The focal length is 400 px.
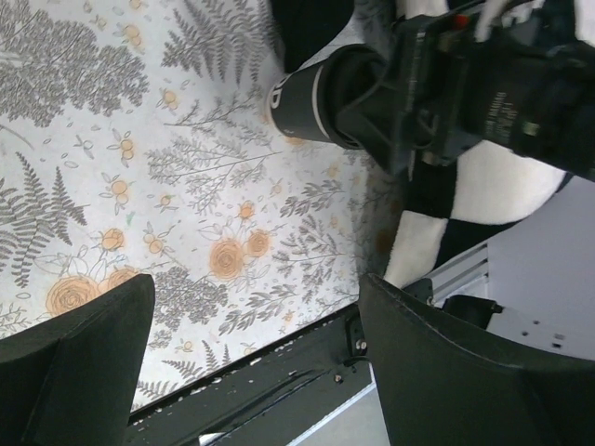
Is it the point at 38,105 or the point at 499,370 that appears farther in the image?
the point at 38,105

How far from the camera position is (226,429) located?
0.407 metres

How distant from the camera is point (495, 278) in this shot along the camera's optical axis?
805mm

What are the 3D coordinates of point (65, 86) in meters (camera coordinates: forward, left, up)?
(0.295, 0.180, 0.106)

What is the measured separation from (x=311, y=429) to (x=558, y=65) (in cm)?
44.8

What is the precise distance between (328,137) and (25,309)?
0.282 m

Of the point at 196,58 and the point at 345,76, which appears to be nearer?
the point at 345,76

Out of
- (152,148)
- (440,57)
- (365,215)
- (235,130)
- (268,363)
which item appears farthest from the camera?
(365,215)

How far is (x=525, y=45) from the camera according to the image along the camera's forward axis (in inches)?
9.56

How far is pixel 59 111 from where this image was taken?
0.962 feet

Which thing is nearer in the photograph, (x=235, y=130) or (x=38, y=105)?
(x=38, y=105)

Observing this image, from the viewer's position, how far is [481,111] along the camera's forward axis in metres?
0.249

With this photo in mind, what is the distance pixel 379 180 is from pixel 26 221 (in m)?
0.429

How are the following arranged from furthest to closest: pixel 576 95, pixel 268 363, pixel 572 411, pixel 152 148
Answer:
pixel 268 363 > pixel 152 148 > pixel 576 95 > pixel 572 411

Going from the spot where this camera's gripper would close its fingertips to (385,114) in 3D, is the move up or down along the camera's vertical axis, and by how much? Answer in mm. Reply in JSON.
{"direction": "up", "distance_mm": 97}

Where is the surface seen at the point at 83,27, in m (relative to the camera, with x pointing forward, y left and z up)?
(0.302, 0.169, 0.155)

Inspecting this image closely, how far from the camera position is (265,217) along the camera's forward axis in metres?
0.433

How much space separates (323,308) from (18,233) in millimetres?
342

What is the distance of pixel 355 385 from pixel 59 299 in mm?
393

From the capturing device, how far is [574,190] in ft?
2.234

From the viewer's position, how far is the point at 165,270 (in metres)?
0.358

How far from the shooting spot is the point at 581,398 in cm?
5.2

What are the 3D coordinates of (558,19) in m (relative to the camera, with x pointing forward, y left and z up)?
(0.455, -0.280, 0.219)

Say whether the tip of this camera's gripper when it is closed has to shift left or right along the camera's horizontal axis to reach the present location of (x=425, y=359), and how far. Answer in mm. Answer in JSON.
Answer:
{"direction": "right", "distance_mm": 43}

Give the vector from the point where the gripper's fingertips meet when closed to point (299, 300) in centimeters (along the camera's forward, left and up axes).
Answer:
(32.4, -1.7, -7.1)

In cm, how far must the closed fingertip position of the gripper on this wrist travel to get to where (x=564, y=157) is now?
18.6

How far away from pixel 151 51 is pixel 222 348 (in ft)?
0.952
